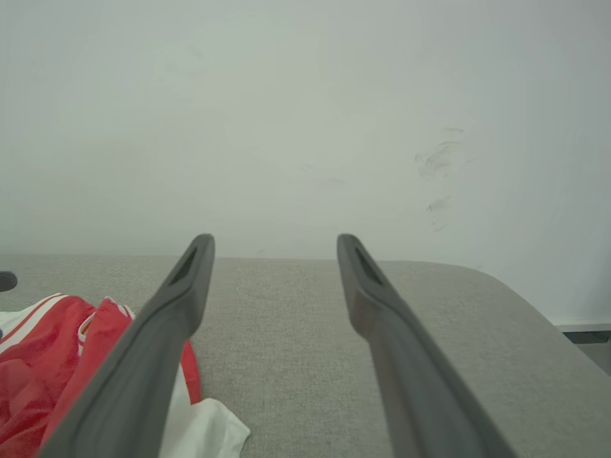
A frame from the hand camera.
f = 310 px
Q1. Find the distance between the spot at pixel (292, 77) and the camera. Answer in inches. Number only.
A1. 21.0

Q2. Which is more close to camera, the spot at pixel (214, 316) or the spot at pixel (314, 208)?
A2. spot at pixel (214, 316)

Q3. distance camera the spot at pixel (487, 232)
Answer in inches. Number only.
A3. 27.1

